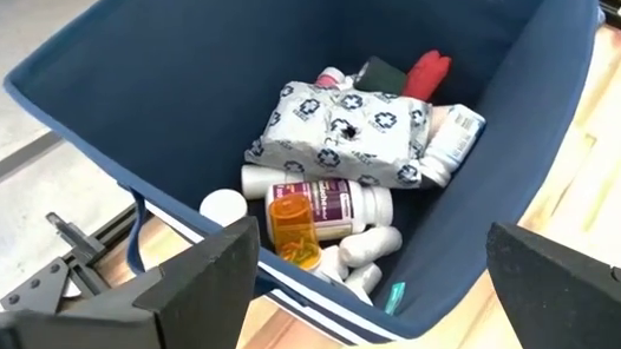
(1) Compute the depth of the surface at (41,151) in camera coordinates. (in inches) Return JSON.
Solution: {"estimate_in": 62.9}
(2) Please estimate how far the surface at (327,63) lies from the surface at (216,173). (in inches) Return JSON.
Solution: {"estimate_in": 9.3}
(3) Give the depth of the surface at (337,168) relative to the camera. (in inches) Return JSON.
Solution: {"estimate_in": 15.8}
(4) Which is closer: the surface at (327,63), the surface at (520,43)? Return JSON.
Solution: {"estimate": "surface at (520,43)"}
